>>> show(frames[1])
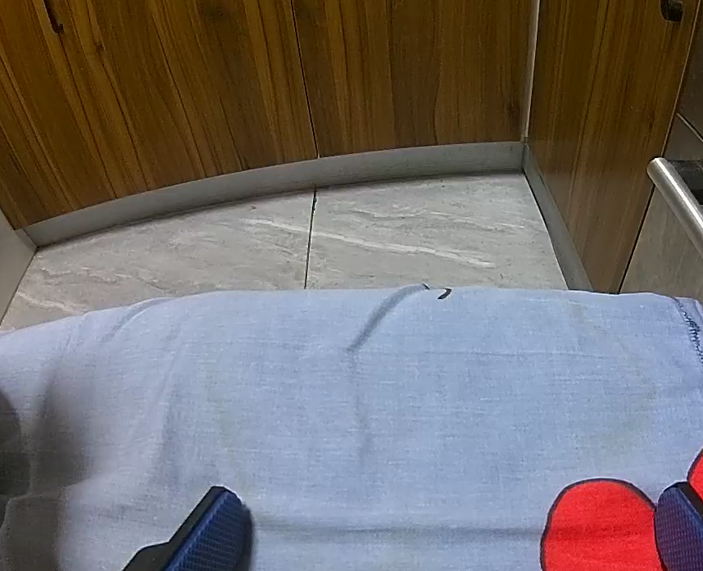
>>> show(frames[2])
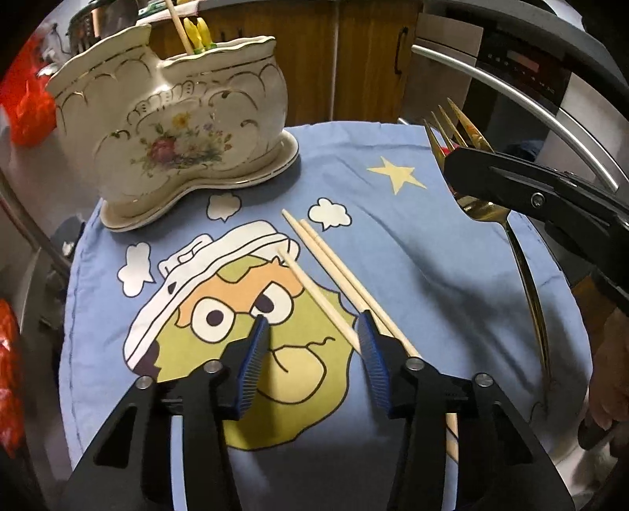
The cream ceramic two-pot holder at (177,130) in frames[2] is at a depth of 0.116 m.
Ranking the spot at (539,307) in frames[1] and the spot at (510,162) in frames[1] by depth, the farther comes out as the spot at (510,162) in frames[1].
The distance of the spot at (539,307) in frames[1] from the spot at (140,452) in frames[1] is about 0.118 m.
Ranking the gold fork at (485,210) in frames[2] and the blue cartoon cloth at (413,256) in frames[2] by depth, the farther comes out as the blue cartoon cloth.
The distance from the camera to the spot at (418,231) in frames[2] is 0.167 m.
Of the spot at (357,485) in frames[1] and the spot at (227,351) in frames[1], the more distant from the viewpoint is the spot at (227,351) in frames[1].
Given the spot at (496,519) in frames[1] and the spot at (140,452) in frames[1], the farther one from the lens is the spot at (140,452) in frames[1].
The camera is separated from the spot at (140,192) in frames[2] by 0.133 m.
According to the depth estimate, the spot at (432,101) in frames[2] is 0.429 m from the camera.
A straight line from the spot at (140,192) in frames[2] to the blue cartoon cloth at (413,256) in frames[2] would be 0.195 m long.
